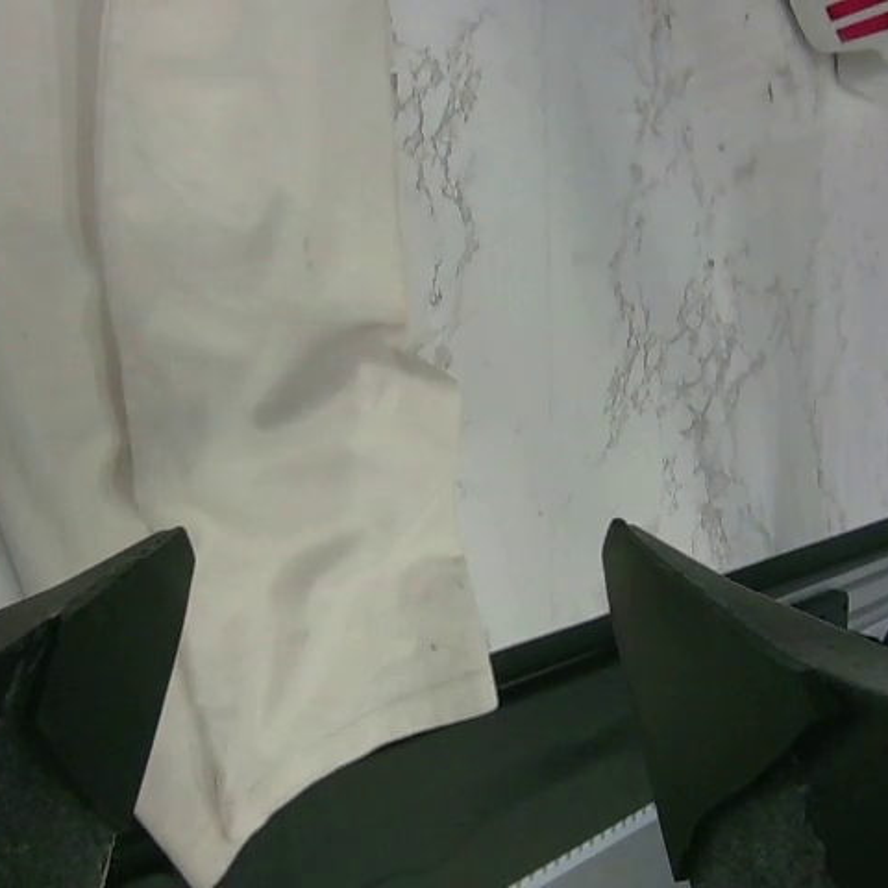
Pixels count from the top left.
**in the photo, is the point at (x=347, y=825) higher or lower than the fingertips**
lower

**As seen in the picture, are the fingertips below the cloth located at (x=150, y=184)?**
yes

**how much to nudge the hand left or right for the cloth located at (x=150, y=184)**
left: 9.8 centimeters

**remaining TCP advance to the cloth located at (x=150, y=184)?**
18.3 centimeters

